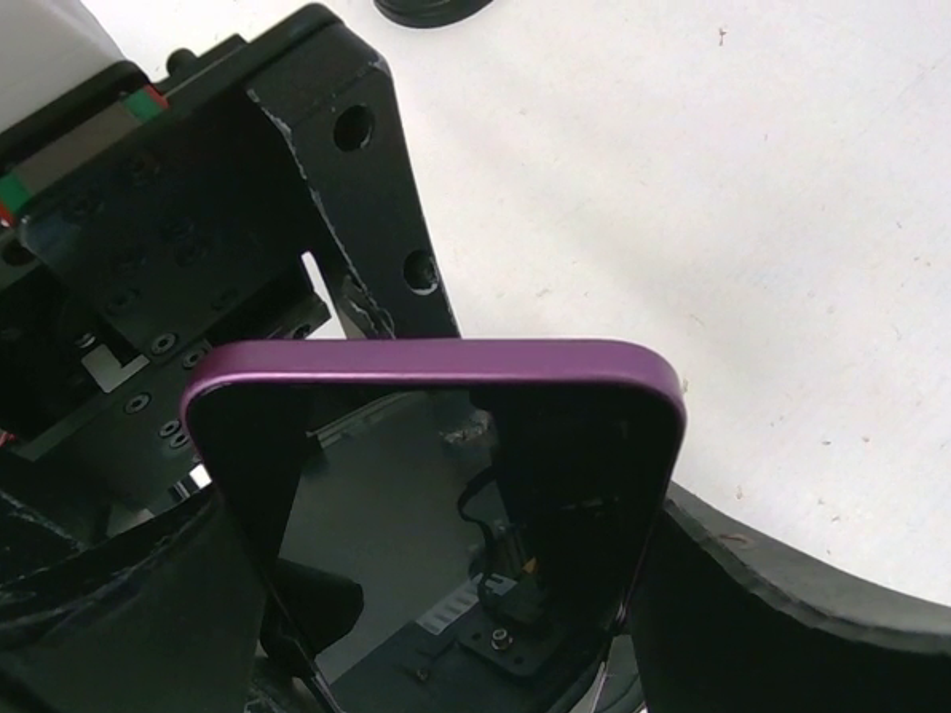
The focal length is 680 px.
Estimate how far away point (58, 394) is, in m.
0.132
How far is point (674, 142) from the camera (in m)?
0.386
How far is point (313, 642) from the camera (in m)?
0.139
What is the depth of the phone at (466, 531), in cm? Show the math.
Real span ≈ 6.8 cm
Opposite edges: (246, 531), (648, 531)
Apparent span = 648 − 246 = 402 px
Distance from the camera = focal length × real span / apparent span = 680 × 6.8 / 402 = 11.5 cm
